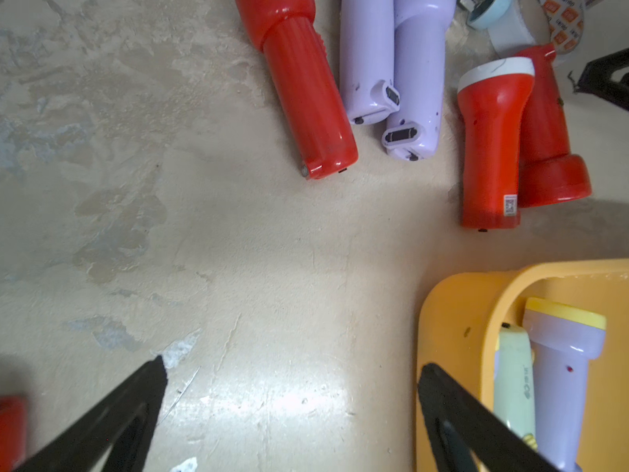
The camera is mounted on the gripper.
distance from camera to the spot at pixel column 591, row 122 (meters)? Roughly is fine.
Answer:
The spot at pixel column 591, row 122 sits 0.29 meters from the camera.
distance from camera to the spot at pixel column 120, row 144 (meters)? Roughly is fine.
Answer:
The spot at pixel column 120, row 144 sits 0.15 meters from the camera.
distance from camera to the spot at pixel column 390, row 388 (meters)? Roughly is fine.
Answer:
The spot at pixel column 390, row 388 sits 0.21 meters from the camera.
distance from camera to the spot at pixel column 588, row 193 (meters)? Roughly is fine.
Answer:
The spot at pixel column 588, row 193 sits 0.23 meters from the camera.
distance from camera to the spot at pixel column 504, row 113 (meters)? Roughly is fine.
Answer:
The spot at pixel column 504, row 113 sits 0.21 meters from the camera.
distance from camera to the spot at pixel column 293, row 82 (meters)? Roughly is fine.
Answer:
The spot at pixel column 293, row 82 sits 0.16 meters from the camera.
